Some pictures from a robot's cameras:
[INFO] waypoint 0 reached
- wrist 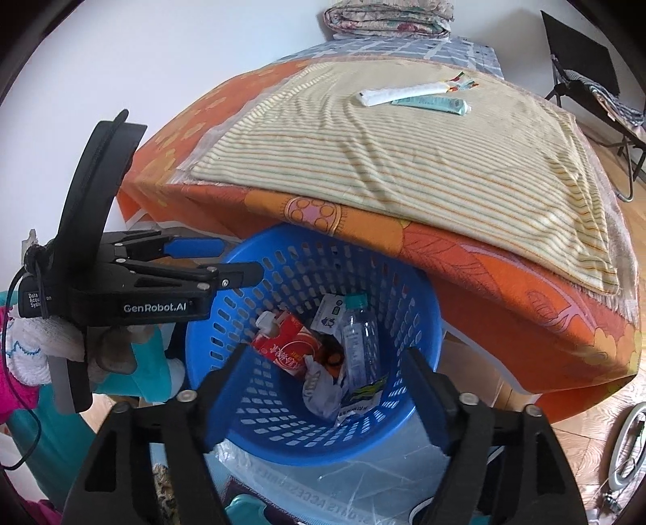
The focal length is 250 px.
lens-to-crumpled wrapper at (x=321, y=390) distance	37.0 centimetres
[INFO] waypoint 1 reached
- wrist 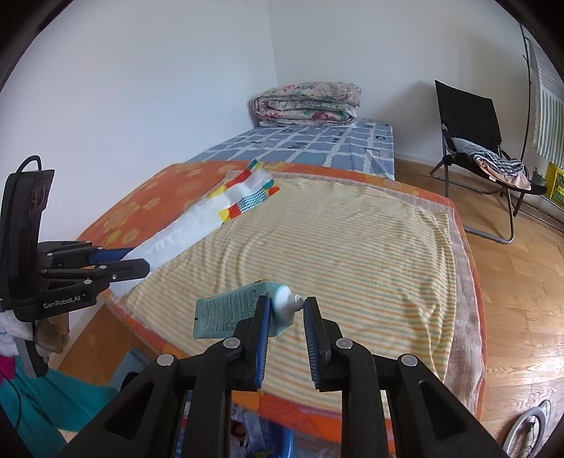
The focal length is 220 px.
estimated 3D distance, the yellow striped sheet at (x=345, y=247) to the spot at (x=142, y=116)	101.9 centimetres
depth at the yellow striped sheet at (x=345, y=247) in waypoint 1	36.9 centimetres
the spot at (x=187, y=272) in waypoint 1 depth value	35.3 centimetres
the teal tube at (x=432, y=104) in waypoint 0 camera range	24.6 centimetres
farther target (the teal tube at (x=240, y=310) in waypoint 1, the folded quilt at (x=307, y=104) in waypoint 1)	The folded quilt
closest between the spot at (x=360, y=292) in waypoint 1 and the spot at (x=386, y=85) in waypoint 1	The spot at (x=360, y=292) in waypoint 1
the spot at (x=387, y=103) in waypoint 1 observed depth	133.4 centimetres
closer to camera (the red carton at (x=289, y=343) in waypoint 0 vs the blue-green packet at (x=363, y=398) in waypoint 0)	The blue-green packet
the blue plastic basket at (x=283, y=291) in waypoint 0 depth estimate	36.7 centimetres
